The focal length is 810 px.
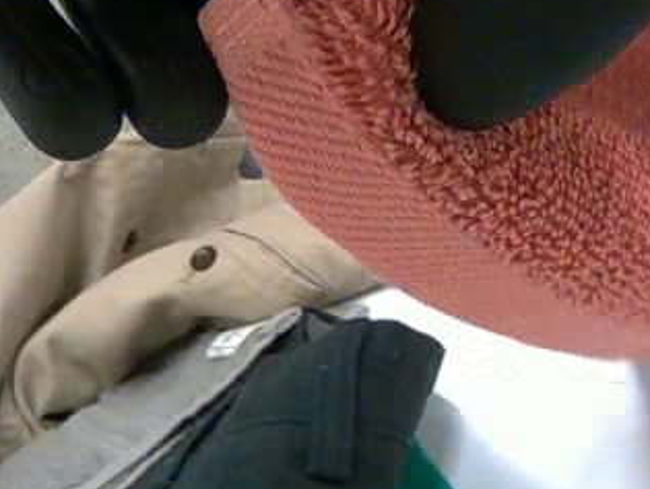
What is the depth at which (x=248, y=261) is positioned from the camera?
0.42 metres

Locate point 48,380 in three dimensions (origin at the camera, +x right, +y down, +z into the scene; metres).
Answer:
(-0.159, 0.078, 0.463)

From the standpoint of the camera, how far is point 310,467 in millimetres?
249

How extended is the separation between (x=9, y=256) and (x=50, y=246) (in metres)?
0.03

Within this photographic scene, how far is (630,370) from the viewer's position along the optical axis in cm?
28.9

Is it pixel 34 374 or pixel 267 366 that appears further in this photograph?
pixel 34 374

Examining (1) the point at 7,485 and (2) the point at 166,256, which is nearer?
(1) the point at 7,485

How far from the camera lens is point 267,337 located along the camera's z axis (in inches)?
13.41

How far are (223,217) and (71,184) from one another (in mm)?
107

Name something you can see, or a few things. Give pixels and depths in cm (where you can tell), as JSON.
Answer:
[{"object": "grey garment", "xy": [67, 483], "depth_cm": 30.8}, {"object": "small white tag", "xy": [236, 339]}]

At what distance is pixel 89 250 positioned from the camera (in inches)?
20.44

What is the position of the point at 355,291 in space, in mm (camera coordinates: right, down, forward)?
(15, 23, 419)

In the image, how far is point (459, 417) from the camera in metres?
0.31

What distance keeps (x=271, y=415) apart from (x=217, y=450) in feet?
0.08

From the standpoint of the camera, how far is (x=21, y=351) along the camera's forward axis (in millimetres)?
467

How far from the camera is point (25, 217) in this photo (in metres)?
0.47

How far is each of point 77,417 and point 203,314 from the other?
0.275ft
